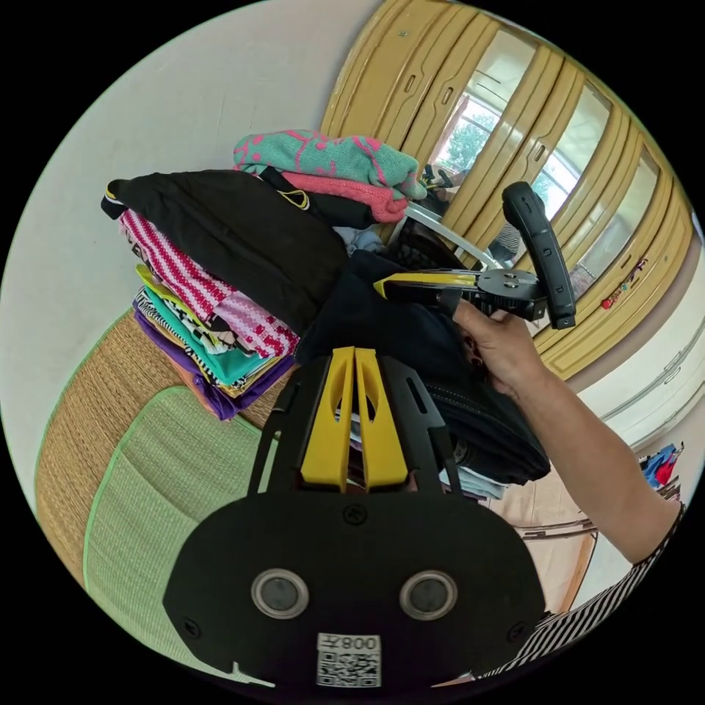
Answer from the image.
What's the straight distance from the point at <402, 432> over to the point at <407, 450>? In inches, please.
~0.3 inches
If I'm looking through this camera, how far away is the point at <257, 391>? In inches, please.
~15.2 inches
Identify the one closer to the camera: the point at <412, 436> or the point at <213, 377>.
the point at <412, 436>
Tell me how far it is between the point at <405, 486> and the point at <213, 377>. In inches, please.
~14.7 inches
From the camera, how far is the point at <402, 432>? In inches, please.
~3.0 inches
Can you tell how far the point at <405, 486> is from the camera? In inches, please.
~2.4 inches
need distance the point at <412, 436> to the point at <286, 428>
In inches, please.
~1.9 inches
